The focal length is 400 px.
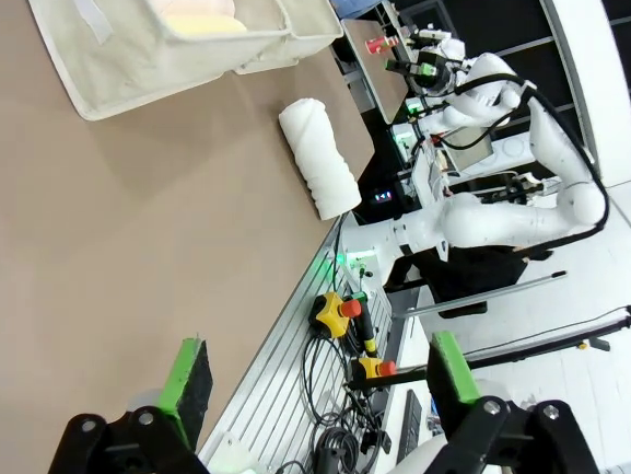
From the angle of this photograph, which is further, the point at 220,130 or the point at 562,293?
the point at 562,293

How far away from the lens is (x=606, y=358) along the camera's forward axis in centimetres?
232.7

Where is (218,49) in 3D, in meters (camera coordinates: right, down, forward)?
(-0.098, -0.188, 0.361)

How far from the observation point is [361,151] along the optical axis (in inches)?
40.85

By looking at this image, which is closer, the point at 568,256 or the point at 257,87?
the point at 257,87

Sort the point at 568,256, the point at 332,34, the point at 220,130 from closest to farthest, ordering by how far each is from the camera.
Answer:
the point at 220,130 < the point at 332,34 < the point at 568,256

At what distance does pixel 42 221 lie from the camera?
272 mm

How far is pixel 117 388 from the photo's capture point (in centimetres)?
29.4

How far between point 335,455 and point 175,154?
2.113ft

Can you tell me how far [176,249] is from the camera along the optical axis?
0.40 metres

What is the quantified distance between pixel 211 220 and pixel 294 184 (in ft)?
0.77

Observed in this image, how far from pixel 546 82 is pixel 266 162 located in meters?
4.28

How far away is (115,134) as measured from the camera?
0.36 meters

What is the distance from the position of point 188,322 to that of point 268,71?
495 mm

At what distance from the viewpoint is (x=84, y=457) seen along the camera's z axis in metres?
0.07

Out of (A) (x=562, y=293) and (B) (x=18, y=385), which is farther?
(A) (x=562, y=293)

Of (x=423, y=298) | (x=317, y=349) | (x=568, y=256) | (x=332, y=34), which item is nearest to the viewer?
(x=332, y=34)

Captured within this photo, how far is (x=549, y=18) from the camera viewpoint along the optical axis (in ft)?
10.65

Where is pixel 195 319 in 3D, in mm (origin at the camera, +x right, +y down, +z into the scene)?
(-126, 86, 397)

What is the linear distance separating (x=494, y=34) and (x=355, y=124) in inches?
143.03

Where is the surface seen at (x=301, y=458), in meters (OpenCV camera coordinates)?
(-0.027, 0.429, 0.688)

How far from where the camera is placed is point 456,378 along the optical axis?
0.365 feet

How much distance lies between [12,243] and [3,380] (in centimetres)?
10.5
